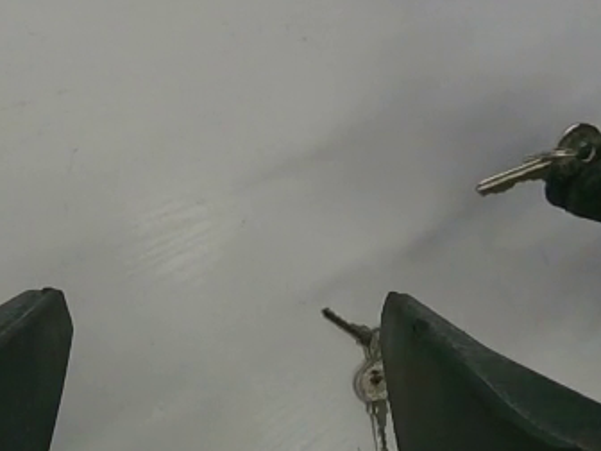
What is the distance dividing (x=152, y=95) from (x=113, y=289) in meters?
0.091

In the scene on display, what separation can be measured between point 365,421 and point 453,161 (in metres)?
0.165

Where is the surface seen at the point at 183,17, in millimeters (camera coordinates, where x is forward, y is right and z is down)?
(332, -56, -100)

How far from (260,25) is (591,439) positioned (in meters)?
0.314

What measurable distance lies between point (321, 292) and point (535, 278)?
0.157 metres

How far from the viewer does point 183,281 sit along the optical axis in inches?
11.38

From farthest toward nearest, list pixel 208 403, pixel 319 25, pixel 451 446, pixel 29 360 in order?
pixel 319 25 > pixel 208 403 > pixel 29 360 > pixel 451 446

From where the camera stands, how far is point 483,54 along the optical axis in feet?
1.514

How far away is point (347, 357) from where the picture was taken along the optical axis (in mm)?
325

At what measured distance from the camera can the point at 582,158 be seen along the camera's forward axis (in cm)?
22.6

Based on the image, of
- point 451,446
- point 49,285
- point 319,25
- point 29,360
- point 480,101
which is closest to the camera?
point 451,446

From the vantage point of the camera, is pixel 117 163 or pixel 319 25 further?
pixel 319 25

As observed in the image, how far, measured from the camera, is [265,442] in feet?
0.945

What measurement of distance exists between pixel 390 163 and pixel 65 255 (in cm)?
18.7

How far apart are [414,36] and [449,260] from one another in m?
0.139

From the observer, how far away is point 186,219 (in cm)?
29.9

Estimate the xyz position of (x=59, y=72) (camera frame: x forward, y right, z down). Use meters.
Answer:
(0.286, -0.101, -0.064)

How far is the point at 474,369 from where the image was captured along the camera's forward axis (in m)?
0.099

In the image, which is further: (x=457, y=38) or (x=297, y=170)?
(x=457, y=38)

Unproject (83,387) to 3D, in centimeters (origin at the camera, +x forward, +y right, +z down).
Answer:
(25.2, -8.0, 6.0)

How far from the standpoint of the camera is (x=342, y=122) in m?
0.370

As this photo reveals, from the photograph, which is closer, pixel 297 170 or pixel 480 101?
pixel 297 170

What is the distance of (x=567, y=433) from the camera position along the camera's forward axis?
0.077 metres
